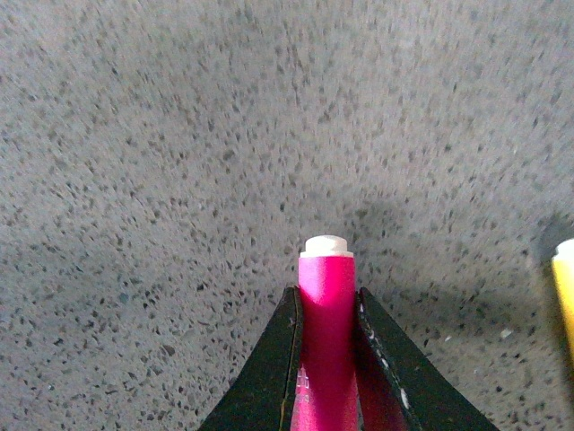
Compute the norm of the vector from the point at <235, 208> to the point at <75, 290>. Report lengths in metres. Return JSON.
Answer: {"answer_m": 0.062}
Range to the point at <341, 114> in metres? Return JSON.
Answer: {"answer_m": 0.127}
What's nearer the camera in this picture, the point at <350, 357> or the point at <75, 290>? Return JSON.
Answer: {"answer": "point at <350, 357>"}
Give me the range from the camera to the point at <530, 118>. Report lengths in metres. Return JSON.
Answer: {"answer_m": 0.118}
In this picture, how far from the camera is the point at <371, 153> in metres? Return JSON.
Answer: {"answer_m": 0.122}
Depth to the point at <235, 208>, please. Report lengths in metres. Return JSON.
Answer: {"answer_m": 0.123}
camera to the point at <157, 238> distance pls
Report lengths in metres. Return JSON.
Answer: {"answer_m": 0.124}
